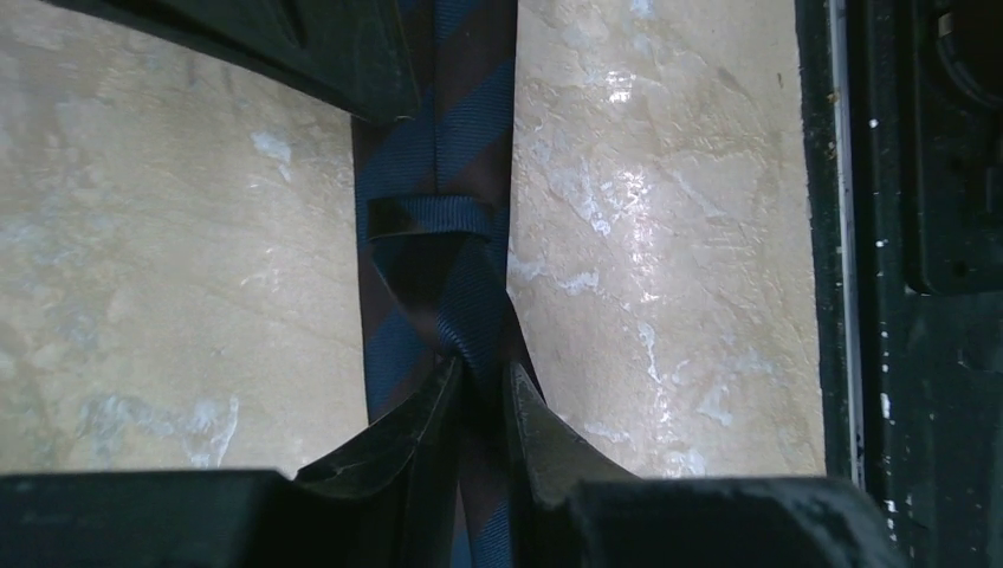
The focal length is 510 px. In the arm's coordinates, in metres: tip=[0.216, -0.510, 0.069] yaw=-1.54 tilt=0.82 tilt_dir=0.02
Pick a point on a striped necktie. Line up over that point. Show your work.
Striped necktie: pixel (433, 160)
Going straight down, the gripper lands at: (483, 370)
Error right in the image ~ -0.020 m
Error up in the image ~ 0.070 m
Image right, in the arm's axes = (cos(yaw), sin(yaw)) = (cos(-1.54), sin(-1.54)) = (0.031, -1.000)
Image up, in the arm's axes = (-sin(yaw), cos(yaw)) = (1.000, 0.031)
Move = error right * image right + error up * image up = -0.020 * (0.031, -1.000) + 0.070 * (1.000, 0.031) = (0.069, 0.022) m
Target = tip + move = (0.216, -0.510) + (0.069, 0.022) = (0.285, -0.488) m
Distance to move = sqrt(0.069**2 + 0.022**2) = 0.072 m
Lined up to begin with (within 0.02 m)? 0.072 >= 0.02, so no
